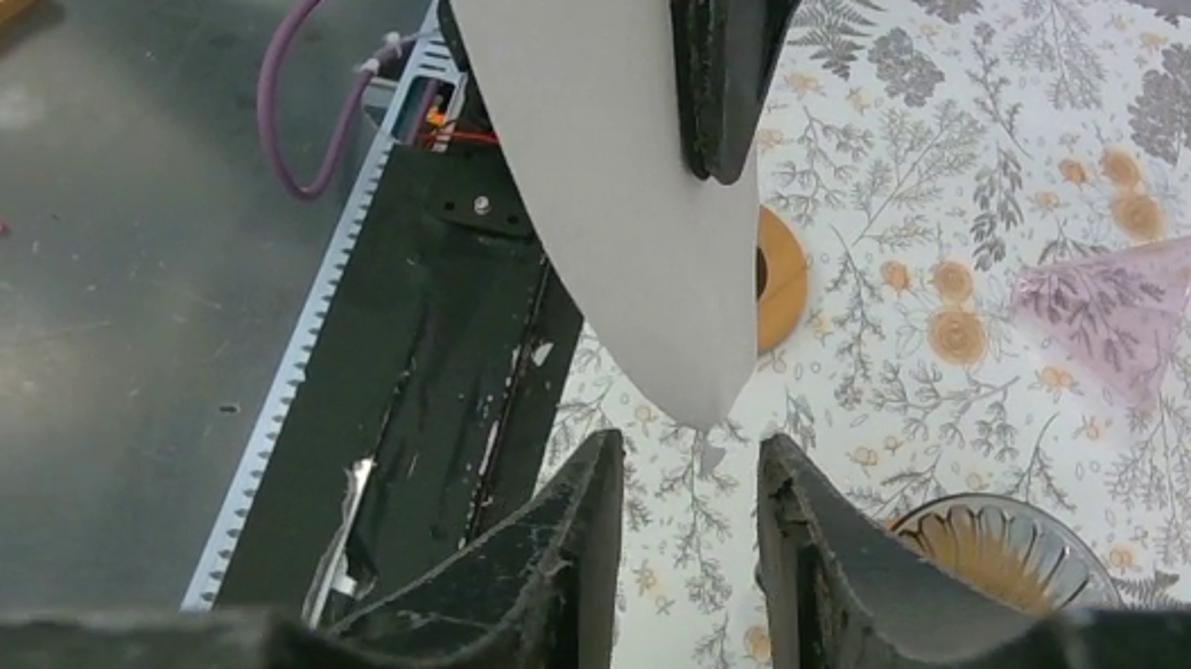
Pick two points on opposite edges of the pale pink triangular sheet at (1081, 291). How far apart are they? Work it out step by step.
Physical span ≈ 11.1 cm
Endpoints: (1024, 273), (1179, 323)
Apparent span = √((1179 − 1024)² + (323 − 273)²) = 163 px
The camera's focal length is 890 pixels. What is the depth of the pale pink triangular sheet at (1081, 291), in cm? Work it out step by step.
Depth = focal length × physical span / apparent span = 890 × 11.1 / 163 = 60.6 cm
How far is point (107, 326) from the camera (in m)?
0.494
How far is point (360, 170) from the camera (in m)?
0.559
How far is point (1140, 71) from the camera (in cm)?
69.1
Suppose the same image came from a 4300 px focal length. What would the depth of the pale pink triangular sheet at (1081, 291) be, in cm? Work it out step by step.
Depth = focal length × physical span / apparent span = 4300 × 11.1 / 163 = 292.8 cm
